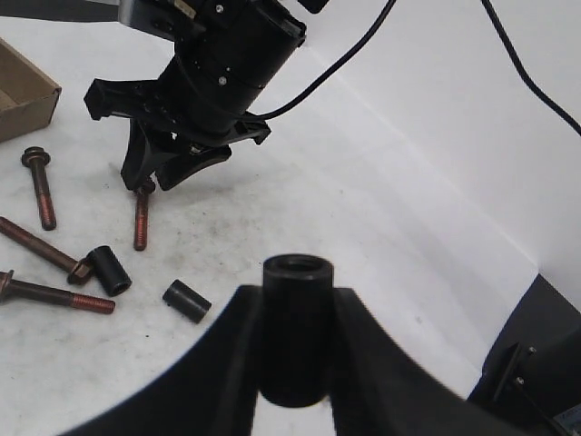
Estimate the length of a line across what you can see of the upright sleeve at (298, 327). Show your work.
Real span ≈ 3.6 cm
Opposite edges: (294, 406), (302, 254)
Span in pixels = √((302 - 294)² + (406 - 254)²) = 152 px
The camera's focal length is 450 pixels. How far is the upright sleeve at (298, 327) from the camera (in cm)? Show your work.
Depth = focal length × real span / span in pixels = 450 × 3.6 / 152 = 10.7 cm
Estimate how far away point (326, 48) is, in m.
0.86
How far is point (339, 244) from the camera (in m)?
0.49
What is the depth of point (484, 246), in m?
0.66
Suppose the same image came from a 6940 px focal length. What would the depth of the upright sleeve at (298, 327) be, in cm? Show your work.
Depth = focal length × real span / span in pixels = 6940 × 3.6 / 152 = 164.4 cm
